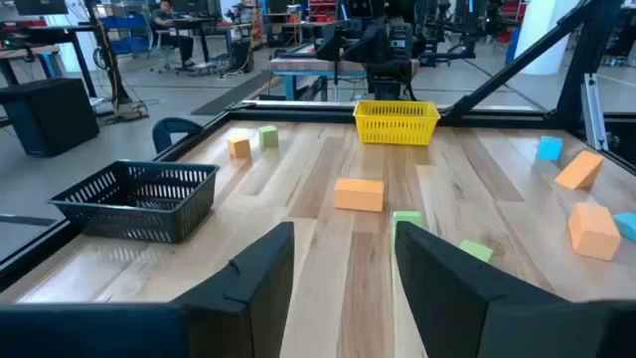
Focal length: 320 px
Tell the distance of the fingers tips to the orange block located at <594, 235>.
Something like 337 mm.
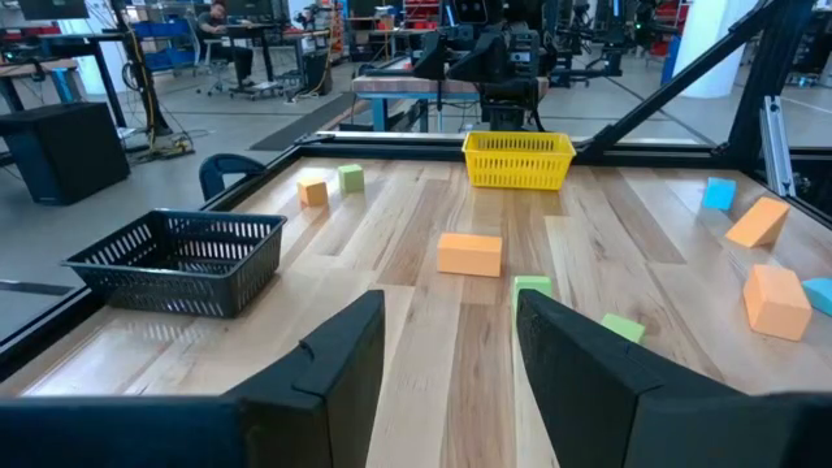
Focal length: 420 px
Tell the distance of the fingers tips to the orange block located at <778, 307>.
Something like 337 mm.
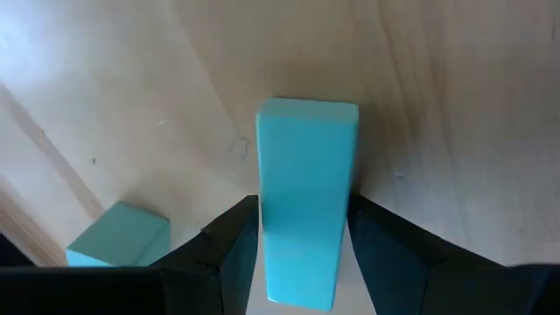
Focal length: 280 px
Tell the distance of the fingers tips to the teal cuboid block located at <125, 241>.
Something like 77 mm.
